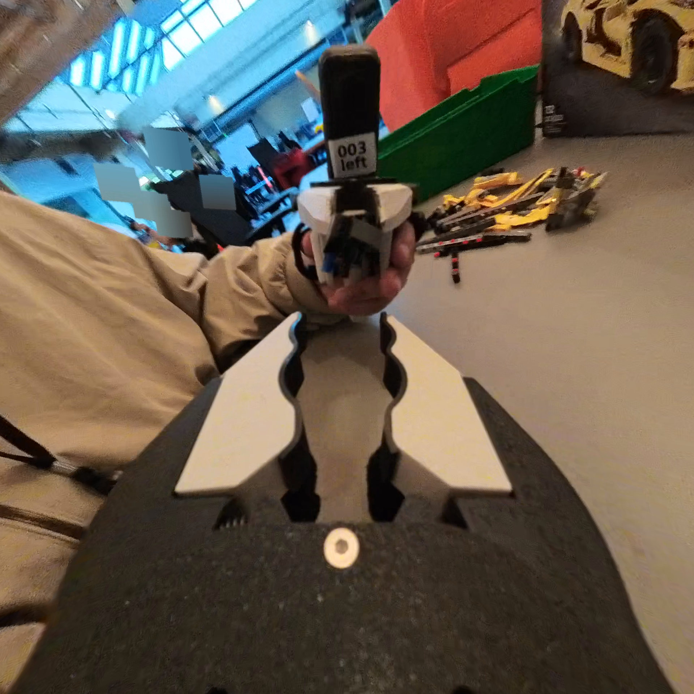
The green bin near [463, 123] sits 18 inches from the camera.
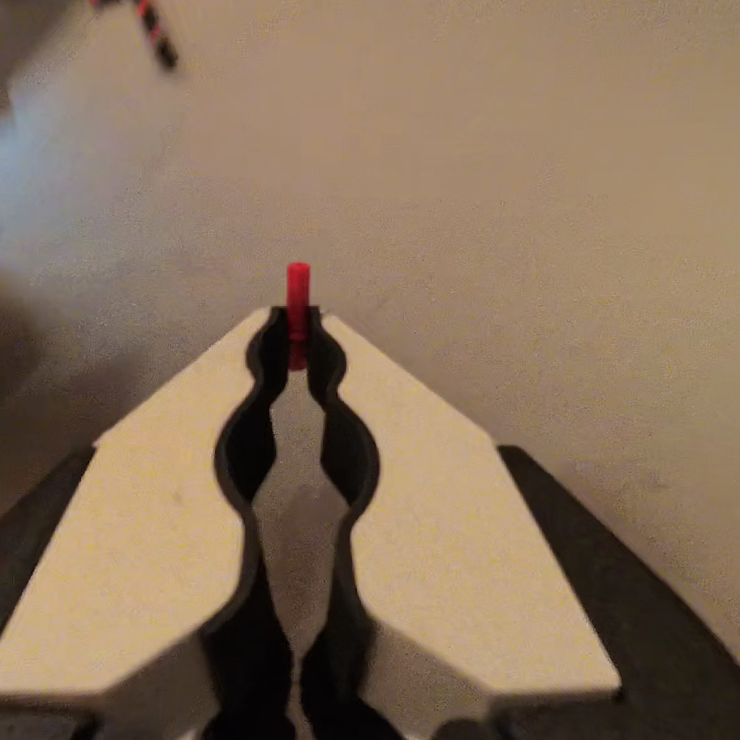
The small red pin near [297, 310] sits 5 inches from the camera.
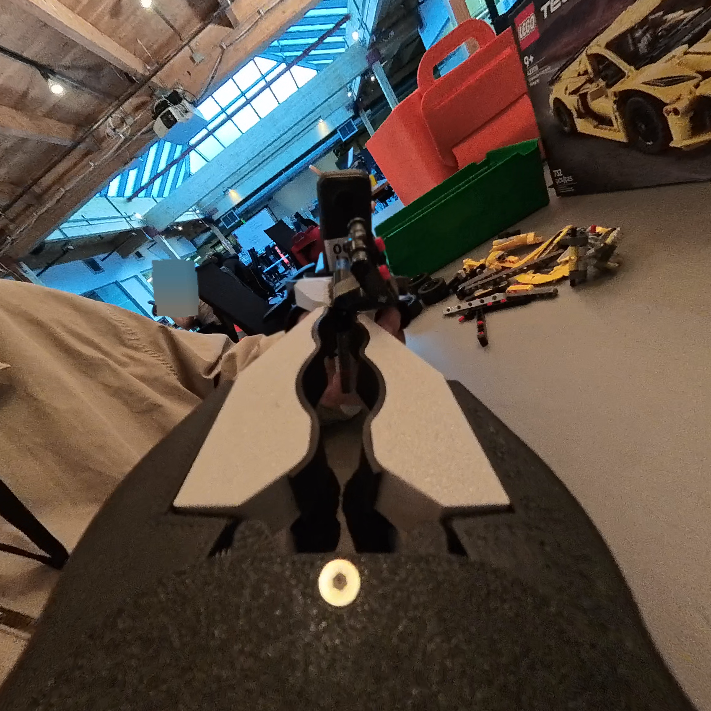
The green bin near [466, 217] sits 23 inches from the camera.
